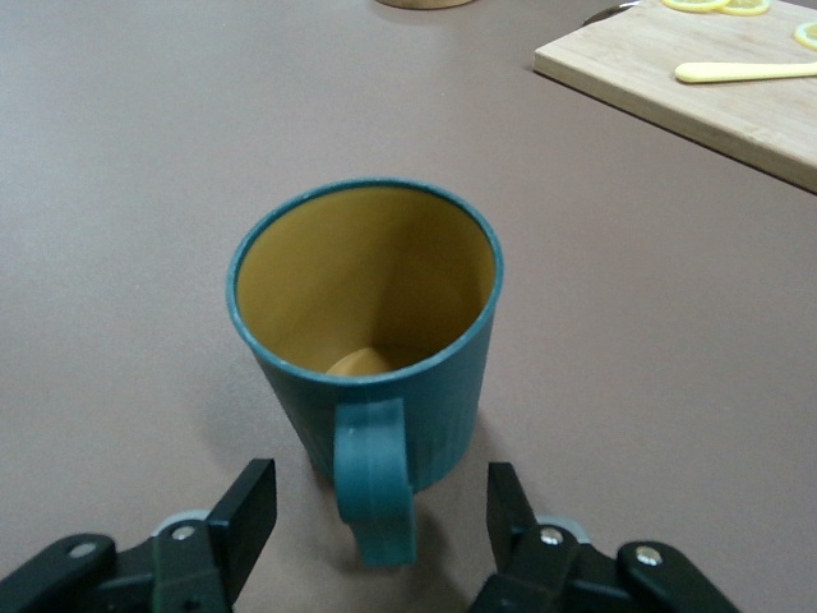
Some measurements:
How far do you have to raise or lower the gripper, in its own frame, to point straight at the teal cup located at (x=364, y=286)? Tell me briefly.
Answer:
Just 69mm up.
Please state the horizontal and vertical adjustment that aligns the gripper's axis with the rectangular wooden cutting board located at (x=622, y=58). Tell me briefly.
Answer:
Shift 179mm to the right and 246mm up.
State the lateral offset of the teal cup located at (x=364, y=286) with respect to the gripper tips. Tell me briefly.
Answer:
Something like 10mm to the left.
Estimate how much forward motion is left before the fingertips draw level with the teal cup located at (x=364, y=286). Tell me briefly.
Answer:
Roughly 50mm ahead of the tips.
